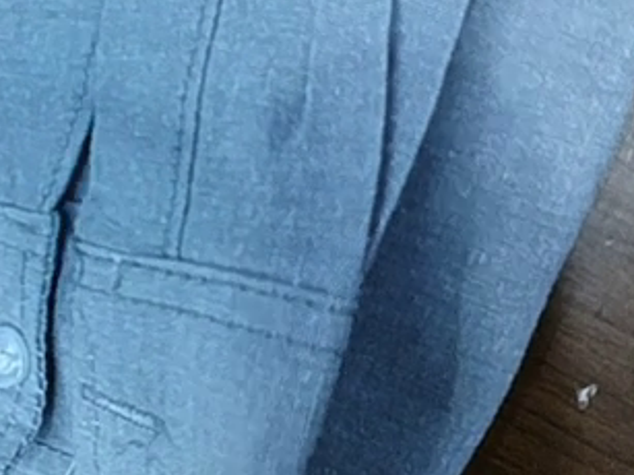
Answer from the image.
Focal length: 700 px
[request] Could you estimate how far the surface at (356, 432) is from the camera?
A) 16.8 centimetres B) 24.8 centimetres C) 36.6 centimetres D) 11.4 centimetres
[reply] D
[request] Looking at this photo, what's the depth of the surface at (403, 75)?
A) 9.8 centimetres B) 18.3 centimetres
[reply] A
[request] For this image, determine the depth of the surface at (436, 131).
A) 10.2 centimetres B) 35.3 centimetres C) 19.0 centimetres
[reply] A
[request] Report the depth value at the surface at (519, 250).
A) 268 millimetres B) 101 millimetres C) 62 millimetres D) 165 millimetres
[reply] B
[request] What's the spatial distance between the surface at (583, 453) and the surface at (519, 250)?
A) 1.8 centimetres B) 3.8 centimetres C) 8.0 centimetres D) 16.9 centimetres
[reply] B
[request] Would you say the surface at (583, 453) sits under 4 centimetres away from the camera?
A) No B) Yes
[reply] A
